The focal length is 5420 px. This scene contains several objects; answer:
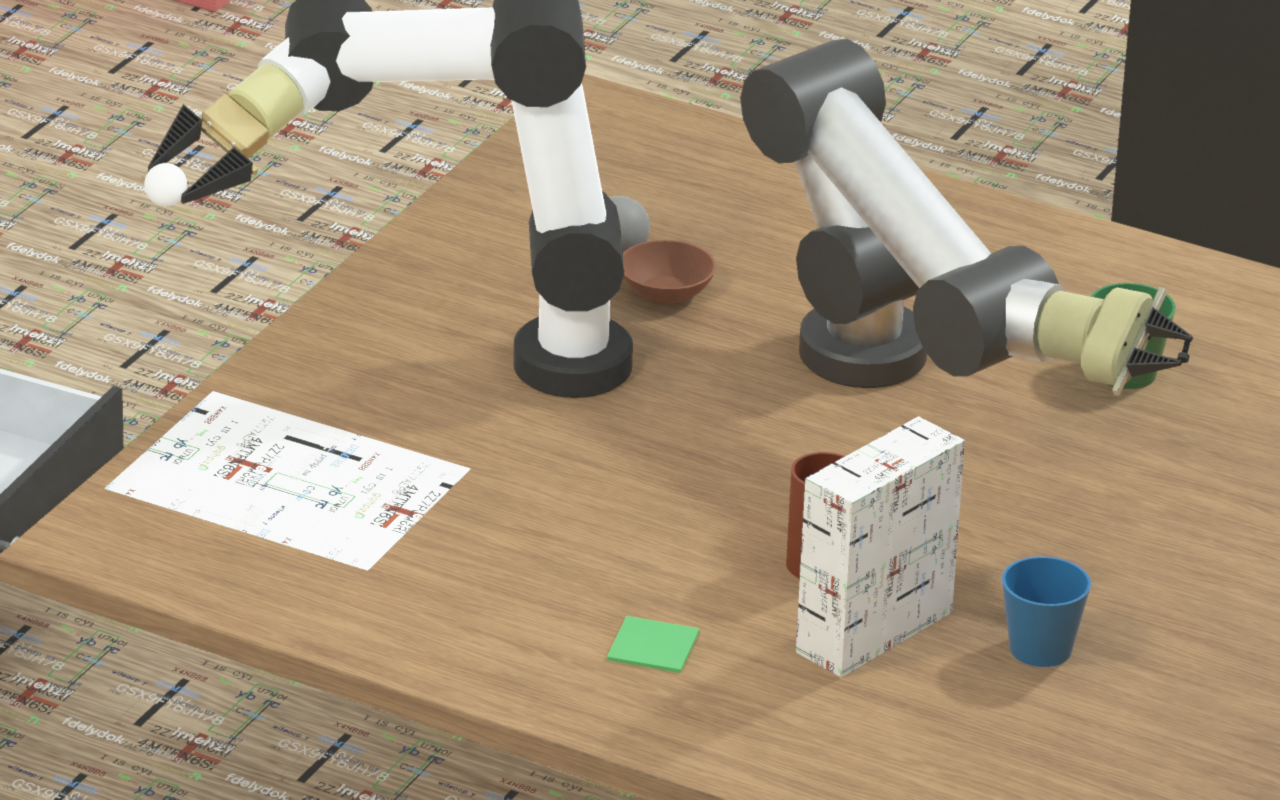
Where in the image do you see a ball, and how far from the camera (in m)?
(165, 184), 5.418 m

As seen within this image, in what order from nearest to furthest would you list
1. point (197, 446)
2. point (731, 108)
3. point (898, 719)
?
point (898, 719), point (197, 446), point (731, 108)

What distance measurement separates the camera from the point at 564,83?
17.530 feet

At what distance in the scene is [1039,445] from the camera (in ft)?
17.973

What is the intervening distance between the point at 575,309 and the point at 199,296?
1.474 m

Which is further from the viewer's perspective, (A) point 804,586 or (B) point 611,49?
(B) point 611,49

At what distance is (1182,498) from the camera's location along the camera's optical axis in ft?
17.723

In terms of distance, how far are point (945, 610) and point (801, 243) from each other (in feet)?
1.676

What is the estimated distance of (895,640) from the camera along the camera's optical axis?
5159mm

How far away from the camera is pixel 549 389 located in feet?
18.121

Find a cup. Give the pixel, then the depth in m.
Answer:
[1044,608], 5.092 m

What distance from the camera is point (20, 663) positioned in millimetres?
6165

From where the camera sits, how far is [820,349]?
556.0cm

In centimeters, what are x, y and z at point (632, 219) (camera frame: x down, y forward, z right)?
(-19.1, 573.1, -0.8)

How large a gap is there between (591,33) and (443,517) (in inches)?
89.26

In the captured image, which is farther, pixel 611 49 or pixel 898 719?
pixel 611 49

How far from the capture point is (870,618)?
201.26 inches

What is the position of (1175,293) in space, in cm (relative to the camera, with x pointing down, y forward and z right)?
(-11.3, 574.4, 56.7)

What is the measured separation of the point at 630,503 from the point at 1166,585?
0.535 metres
